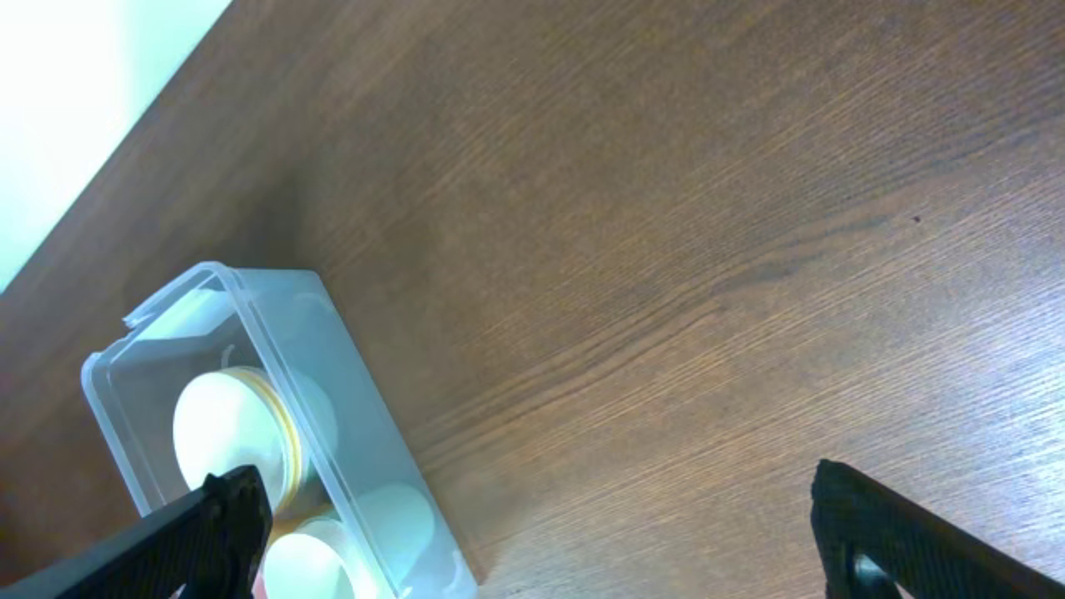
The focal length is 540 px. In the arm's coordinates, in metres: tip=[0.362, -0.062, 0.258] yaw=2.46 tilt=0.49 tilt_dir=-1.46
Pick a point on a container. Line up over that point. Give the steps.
Container: pixel (245, 306)
Going straight down, the gripper lands at: (680, 317)
Gap right in the image ≈ -0.268 m
Gap up in the image ≈ 0.004 m
Image right, in the arm's axes = (cos(yaw), sin(yaw)) = (cos(2.46), sin(2.46)) = (-0.777, 0.630)
Image up, in the arm's axes = (-sin(yaw), cos(yaw)) = (-0.630, -0.777)
Move = gap right × image right + gap up × image up = -0.268 × (-0.777, 0.630) + 0.004 × (-0.630, -0.777) = (0.206, -0.172) m
New position = tip + move = (0.362, -0.062) + (0.206, -0.172) = (0.568, -0.234) m
Length of the move = √(0.206² + (-0.172)²) = 0.268 m
Lined up to begin with (within 0.02 m)? 0.268 ≥ 0.02, so no
